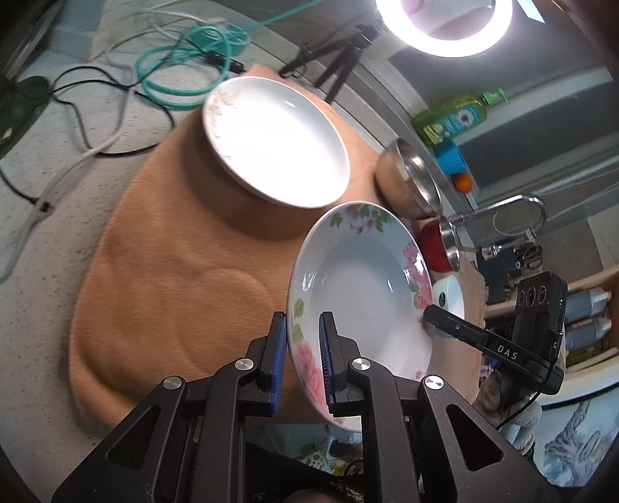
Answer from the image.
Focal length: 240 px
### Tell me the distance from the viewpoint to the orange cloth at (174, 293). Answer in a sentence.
Its depth is about 15.1 centimeters.

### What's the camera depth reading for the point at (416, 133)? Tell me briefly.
Looks like 49.4 centimeters.

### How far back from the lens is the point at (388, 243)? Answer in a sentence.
That's 20.3 centimeters.

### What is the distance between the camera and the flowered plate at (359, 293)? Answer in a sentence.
I'd say 18.6 centimeters.

